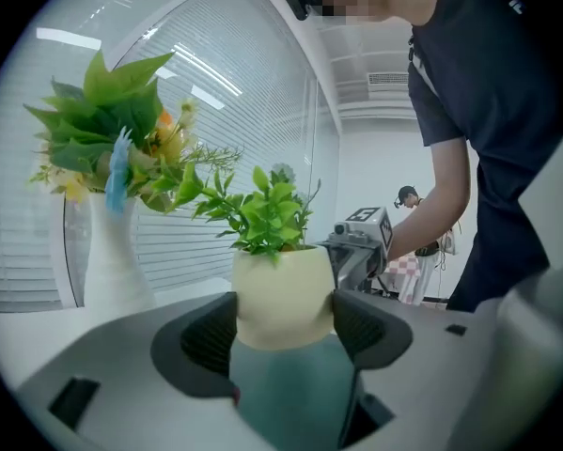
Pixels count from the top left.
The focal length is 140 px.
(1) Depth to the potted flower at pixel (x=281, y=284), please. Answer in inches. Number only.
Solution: 2.9
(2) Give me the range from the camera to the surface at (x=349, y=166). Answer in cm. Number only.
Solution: 194.4
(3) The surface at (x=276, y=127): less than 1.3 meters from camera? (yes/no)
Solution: Yes.
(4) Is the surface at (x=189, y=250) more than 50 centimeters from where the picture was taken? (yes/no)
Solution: No.
